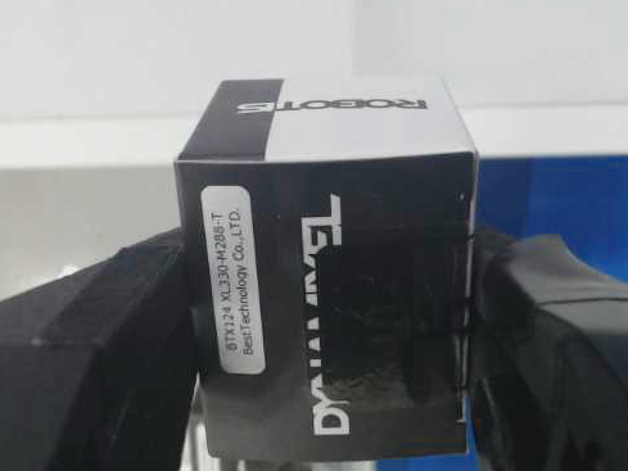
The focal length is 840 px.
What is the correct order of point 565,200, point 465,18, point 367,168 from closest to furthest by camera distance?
1. point 367,168
2. point 465,18
3. point 565,200

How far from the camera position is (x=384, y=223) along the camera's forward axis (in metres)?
0.127

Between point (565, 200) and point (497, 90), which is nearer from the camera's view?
point (497, 90)

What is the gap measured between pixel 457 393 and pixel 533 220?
0.211 metres

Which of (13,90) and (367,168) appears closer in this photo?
(367,168)

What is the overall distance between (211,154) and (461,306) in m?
0.046

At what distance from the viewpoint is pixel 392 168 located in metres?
0.123

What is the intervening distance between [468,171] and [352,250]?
2.1 cm

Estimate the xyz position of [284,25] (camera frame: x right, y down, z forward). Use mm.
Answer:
(-9, -61, 243)

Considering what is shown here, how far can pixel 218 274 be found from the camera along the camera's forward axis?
132 mm

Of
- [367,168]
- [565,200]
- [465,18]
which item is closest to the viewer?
[367,168]

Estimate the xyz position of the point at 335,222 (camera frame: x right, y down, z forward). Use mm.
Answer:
(3, -2, 127)

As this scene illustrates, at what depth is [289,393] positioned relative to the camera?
0.142m

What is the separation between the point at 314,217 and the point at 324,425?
0.040 metres

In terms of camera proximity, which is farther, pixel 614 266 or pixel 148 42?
pixel 614 266

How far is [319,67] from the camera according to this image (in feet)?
0.808

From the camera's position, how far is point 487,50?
0.243 meters

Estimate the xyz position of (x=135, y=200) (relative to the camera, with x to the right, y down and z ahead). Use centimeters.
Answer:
(-7.4, -1.4, 34.5)

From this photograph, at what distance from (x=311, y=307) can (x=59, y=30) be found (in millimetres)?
153

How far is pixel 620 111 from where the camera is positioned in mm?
246

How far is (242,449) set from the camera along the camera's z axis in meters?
0.149

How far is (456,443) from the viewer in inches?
5.77

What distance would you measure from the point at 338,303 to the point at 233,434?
33 mm
